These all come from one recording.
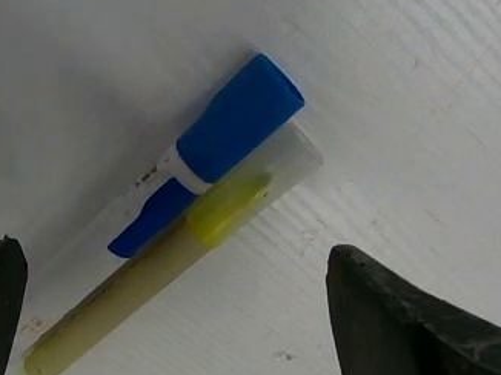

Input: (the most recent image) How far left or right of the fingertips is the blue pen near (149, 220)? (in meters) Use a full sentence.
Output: The arm's lateral step to align the jaws with the blue pen near (149, 220) is 0.006 m to the left.
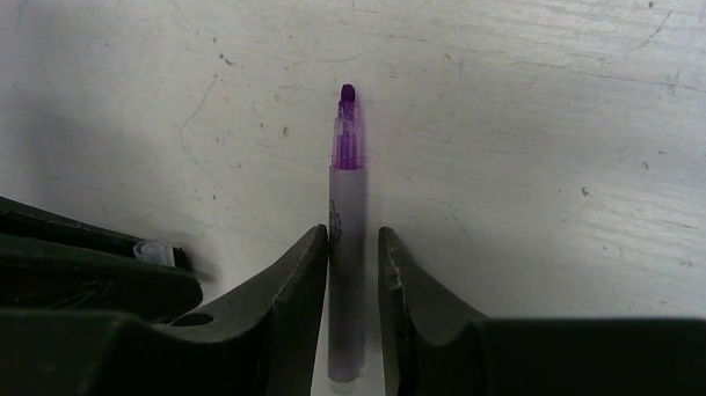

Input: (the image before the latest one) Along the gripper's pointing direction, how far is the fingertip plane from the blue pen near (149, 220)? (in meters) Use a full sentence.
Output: Only counting the approach direction, the blue pen near (149, 220) is forward of the fingertip plane by 0.011 m.
